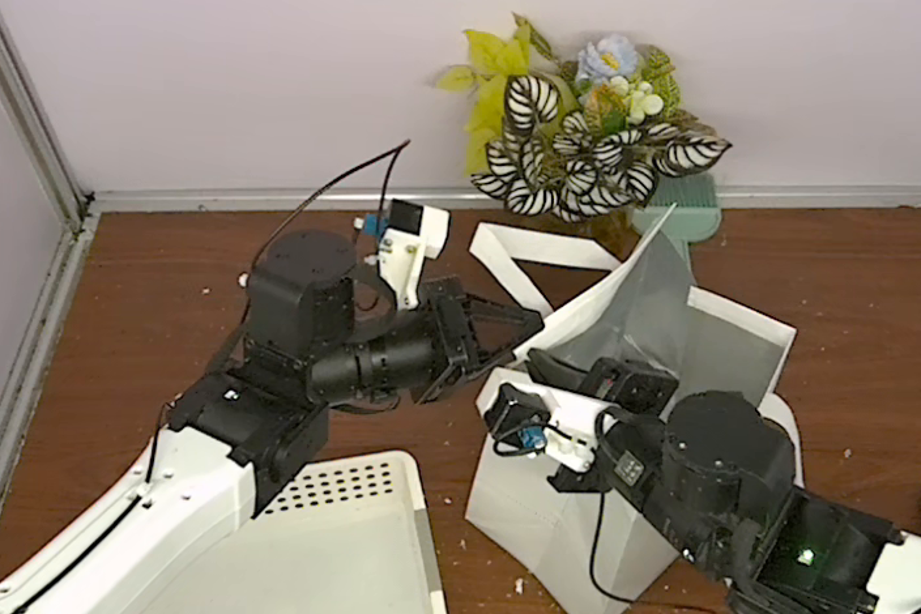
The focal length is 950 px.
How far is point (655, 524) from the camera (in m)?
0.61
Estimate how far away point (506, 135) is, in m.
0.94
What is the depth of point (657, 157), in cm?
96.2
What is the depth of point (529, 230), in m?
0.79
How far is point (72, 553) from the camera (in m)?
0.49
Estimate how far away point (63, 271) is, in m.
1.23
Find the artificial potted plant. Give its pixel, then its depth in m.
(588, 136), 0.947 m
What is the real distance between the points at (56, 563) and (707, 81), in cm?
89.9
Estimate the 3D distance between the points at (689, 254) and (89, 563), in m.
0.85
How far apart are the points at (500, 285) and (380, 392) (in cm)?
14.6
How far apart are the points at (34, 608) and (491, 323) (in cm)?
36.8
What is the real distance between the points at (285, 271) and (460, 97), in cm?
53.1
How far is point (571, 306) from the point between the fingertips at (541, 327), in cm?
3.6
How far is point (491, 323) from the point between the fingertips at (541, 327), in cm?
3.9
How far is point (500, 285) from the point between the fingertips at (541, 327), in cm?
5.3
